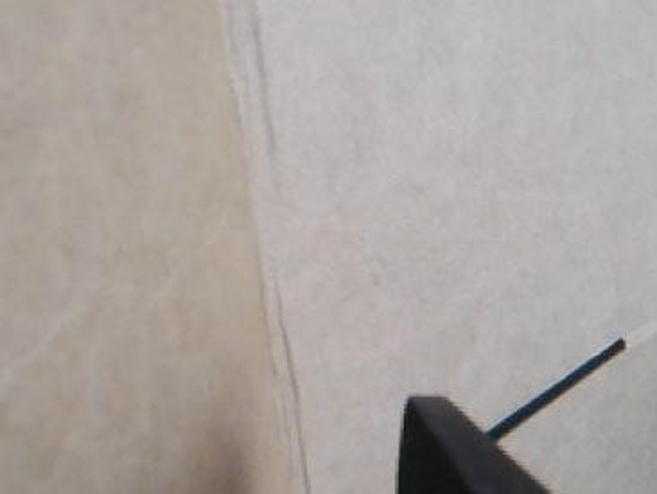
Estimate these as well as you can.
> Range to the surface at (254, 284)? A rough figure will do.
6 inches
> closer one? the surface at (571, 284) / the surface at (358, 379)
the surface at (358, 379)
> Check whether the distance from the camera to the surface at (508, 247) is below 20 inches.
yes
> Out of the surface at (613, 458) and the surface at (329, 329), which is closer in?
the surface at (329, 329)
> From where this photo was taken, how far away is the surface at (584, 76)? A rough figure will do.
9 inches
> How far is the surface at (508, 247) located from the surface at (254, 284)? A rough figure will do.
3 inches
